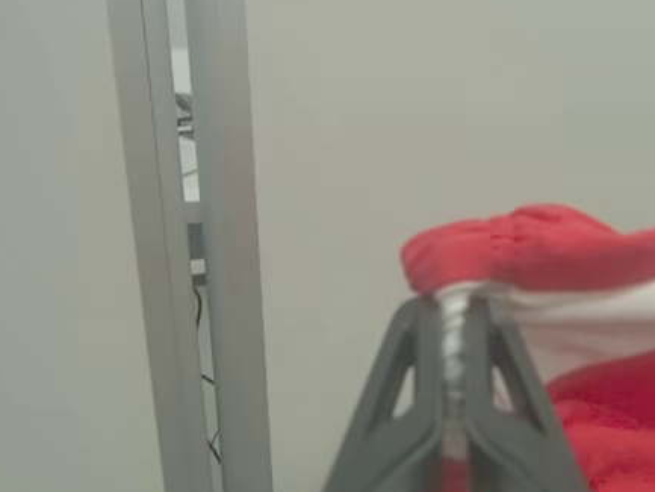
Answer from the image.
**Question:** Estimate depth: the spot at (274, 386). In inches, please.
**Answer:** 20.6

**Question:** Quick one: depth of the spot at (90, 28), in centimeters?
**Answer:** 44.6

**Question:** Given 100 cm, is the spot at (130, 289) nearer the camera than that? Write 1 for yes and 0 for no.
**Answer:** 1

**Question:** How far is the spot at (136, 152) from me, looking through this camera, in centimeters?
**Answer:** 46.6

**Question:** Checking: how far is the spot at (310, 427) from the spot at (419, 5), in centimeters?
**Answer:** 29.8

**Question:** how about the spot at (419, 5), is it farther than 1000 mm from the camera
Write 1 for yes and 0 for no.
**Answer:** 0

